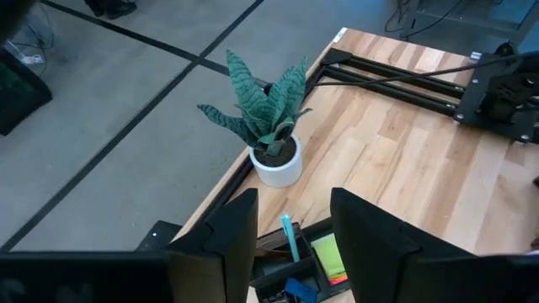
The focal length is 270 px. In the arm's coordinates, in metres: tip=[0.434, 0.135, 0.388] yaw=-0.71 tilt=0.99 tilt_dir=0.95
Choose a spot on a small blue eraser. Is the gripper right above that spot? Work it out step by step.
Small blue eraser: pixel (296, 289)
Spot straight below the gripper: below the picture
Error right in the picture ≈ -0.020 m
Error up in the picture ≈ 0.031 m
Picture right, in the arm's axes = (cos(yaw), sin(yaw)) = (cos(-0.71), sin(-0.71)) = (0.758, -0.652)
Picture up, in the arm's axes = (-sin(yaw), cos(yaw)) = (0.652, 0.758)
Move = error right × picture right + error up × picture up = -0.020 × (0.758, -0.652) + 0.031 × (0.652, 0.758) = (0.005, 0.037) m
Target = tip + move = (0.434, 0.135) + (0.005, 0.037) = (0.439, 0.172) m
Length of the move = √(0.005² + 0.037²) = 0.037 m
Lined up (within 0.02 m)? 0.037 ≥ 0.02, so no
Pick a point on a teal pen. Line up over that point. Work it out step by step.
Teal pen: pixel (289, 235)
Spot straight below the gripper: below the picture
Error right in the picture ≈ -0.024 m
Error up in the picture ≈ 0.090 m
Picture right, in the arm's axes = (cos(yaw), sin(yaw)) = (cos(-0.71), sin(-0.71)) = (0.758, -0.652)
Picture up, in the arm's axes = (-sin(yaw), cos(yaw)) = (0.652, 0.758)
Move = error right × picture right + error up × picture up = -0.024 × (0.758, -0.652) + 0.090 × (0.652, 0.758) = (0.040, 0.084) m
Target = tip + move = (0.434, 0.135) + (0.040, 0.084) = (0.474, 0.219) m
Length of the move = √(0.040² + 0.084²) = 0.093 m
Lined up before moving (within 0.02 m)? 0.093 ≥ 0.02, so no
